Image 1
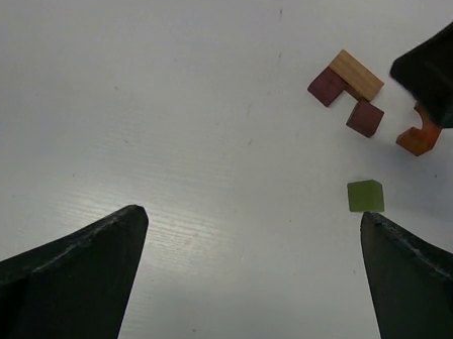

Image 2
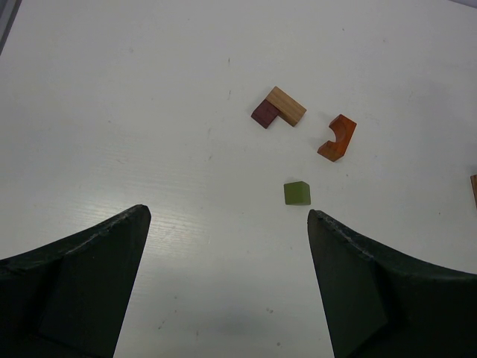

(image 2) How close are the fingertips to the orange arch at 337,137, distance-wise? 34.2cm
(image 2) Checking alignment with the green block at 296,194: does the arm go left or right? right
